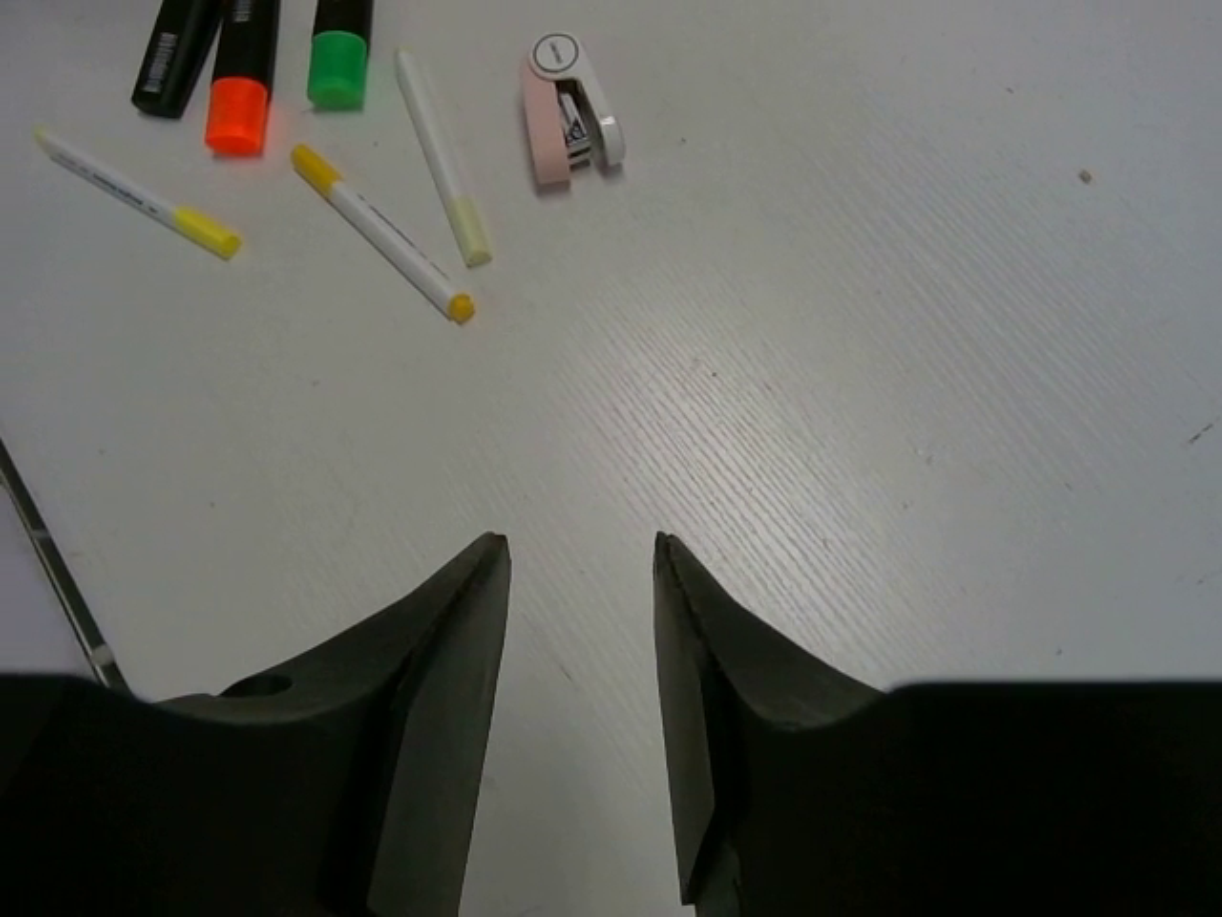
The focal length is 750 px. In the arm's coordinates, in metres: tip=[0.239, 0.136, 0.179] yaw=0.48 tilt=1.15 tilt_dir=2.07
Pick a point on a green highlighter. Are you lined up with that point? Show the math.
Green highlighter: pixel (346, 67)
Going straight down, the gripper lands at: (612, 612)
Error right in the image ≈ -0.129 m
Error up in the image ≈ 0.257 m
Image right, in the arm's axes = (cos(yaw), sin(yaw)) = (cos(0.48), sin(0.48)) = (0.887, 0.462)
Image up, in the arm's axes = (-sin(yaw), cos(yaw)) = (-0.462, 0.887)
Move = error right · image right + error up · image up = -0.129 · (0.887, 0.462) + 0.257 · (-0.462, 0.887) = (-0.233, 0.168) m
Goal = tip + move = (0.239, 0.136) + (-0.233, 0.168) = (0.006, 0.304) m
Length of the move = √((-0.233)² + 0.168²) = 0.287 m
Lined up (within 0.02 m)? 0.287 ≥ 0.02, so no
